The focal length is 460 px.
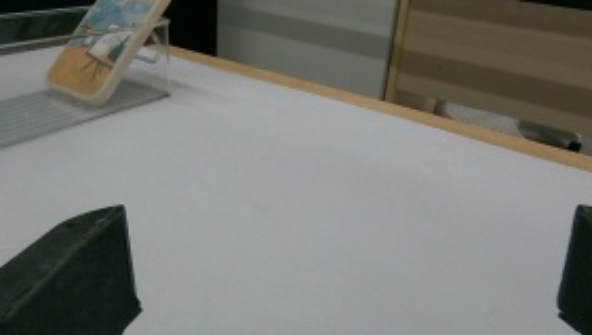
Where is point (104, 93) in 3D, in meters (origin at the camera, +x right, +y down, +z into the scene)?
(-0.170, -0.065, 0.414)

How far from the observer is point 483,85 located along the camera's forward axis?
55.90 inches

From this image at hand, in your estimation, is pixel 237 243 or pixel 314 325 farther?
pixel 237 243

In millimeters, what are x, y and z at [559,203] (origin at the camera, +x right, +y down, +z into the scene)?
(190, 26, 324)

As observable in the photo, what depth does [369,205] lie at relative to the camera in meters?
0.31

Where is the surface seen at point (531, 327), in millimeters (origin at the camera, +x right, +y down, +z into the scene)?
(114, 77, 215)

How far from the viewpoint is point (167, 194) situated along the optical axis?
1.002 ft

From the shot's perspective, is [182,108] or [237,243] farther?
[182,108]

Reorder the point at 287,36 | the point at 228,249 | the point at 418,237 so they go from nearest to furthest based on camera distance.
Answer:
the point at 228,249, the point at 418,237, the point at 287,36

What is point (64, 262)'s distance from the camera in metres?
0.07

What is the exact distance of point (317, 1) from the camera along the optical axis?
1587 mm

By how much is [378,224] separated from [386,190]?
4.5cm

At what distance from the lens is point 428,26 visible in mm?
1444

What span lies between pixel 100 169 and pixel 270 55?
1489 millimetres

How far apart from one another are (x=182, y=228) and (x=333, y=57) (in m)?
1.42

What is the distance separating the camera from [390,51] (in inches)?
59.88

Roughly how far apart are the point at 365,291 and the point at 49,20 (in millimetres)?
389

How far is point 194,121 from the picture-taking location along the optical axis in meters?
0.42

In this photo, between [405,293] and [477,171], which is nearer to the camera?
[405,293]

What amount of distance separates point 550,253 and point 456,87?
1.29 meters

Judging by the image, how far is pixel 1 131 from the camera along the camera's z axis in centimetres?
36.5

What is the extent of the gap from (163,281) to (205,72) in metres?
0.37

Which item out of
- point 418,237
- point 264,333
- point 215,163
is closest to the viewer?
point 264,333
